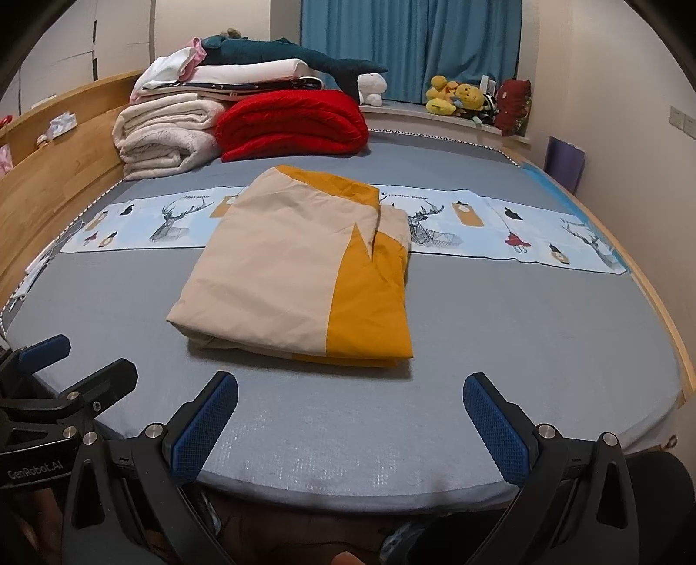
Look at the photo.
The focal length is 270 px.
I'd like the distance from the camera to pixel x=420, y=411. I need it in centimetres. 27.1 cm
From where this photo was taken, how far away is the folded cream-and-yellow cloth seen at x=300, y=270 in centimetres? 33.0 cm
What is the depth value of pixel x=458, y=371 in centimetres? 30.7 cm
